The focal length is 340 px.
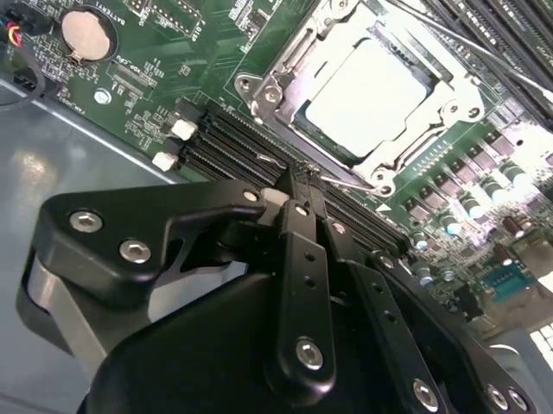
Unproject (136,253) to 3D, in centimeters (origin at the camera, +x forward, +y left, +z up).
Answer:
(7.0, 2.8, -1.0)

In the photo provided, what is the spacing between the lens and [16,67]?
0.510 feet

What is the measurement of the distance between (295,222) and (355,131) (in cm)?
7.2

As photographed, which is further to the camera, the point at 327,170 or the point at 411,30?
the point at 327,170

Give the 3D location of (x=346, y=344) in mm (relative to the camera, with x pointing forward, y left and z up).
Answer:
(78, -16, -32)

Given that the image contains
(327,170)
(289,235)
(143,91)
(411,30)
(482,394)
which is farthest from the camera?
(327,170)

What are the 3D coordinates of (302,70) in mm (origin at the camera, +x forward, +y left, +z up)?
(148, -12, 59)

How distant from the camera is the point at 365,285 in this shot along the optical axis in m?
0.090

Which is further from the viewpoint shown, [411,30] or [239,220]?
[411,30]

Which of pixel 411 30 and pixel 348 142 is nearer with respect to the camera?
pixel 411 30

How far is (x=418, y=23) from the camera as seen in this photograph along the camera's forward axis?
14.0 centimetres

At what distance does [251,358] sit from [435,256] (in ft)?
0.607

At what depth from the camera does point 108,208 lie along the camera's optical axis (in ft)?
0.254

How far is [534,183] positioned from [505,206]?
0.018 m

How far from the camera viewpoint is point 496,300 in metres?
0.221

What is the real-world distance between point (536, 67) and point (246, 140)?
13.2 cm

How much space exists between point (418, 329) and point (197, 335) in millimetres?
65

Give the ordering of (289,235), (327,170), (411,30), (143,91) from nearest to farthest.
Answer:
(289,235) → (411,30) → (143,91) → (327,170)

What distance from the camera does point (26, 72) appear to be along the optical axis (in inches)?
6.07

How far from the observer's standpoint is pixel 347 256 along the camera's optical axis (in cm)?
10.9

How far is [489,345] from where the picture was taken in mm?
211

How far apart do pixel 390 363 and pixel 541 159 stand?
166 millimetres

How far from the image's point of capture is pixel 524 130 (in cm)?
16.6
